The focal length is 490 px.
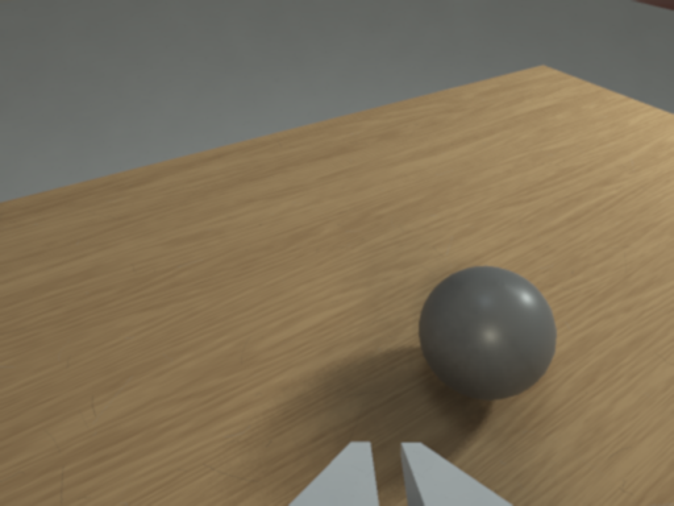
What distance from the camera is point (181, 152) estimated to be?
6.145 feet

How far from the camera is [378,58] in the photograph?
108.98 inches

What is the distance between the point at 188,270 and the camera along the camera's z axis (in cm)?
35.0

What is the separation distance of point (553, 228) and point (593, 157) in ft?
0.492

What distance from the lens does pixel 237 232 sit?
0.385 metres

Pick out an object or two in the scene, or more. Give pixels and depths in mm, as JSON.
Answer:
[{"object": "ball", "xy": [487, 332], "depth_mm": 232}]

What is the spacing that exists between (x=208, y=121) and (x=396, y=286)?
1.926 meters

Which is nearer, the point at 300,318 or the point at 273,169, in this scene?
the point at 300,318

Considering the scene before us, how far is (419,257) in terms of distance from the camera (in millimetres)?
369

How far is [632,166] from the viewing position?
0.488 meters

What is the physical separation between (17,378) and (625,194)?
1.625 ft

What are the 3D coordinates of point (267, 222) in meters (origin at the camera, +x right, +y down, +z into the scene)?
(-0.056, -0.025, 0.397)

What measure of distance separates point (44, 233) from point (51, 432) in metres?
0.183

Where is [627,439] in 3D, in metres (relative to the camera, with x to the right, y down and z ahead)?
(0.155, 0.100, 0.260)

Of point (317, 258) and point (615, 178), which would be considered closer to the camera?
point (317, 258)

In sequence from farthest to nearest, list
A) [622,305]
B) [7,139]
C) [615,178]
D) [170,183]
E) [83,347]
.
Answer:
1. [7,139]
2. [615,178]
3. [170,183]
4. [622,305]
5. [83,347]

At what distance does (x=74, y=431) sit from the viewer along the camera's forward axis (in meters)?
0.253

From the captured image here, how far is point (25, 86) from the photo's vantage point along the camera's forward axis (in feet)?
7.569
